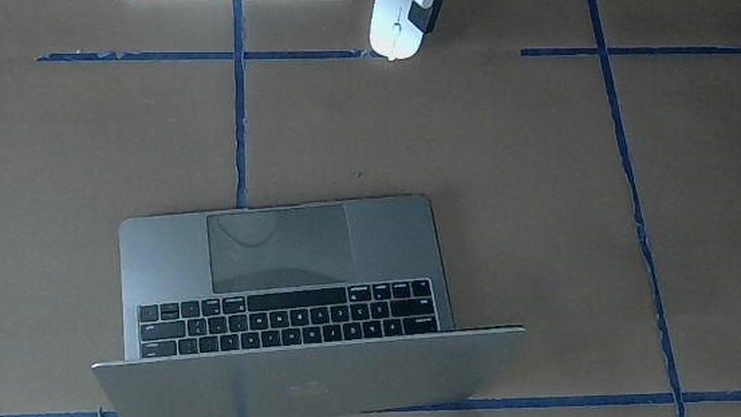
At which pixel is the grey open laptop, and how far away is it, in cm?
(197, 334), 85.2 cm
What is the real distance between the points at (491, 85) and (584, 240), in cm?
20.5
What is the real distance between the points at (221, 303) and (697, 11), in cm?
65.2
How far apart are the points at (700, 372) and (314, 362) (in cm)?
43.0
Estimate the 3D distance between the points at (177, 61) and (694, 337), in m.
0.60
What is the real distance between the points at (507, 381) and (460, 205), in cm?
18.8
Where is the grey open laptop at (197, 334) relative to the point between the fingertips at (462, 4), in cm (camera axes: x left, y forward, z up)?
22.0, 14.7, -25.6
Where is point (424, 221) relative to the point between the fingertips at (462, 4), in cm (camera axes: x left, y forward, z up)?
0.3, 21.2, -14.7
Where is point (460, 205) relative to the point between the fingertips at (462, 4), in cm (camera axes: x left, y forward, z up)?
-3.5, 22.6, -13.0
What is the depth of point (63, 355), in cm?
85.0
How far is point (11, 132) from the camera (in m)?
0.95
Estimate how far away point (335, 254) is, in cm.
89.2
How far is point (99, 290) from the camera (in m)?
0.88
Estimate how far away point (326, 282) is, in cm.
88.2
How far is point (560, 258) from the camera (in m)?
0.92
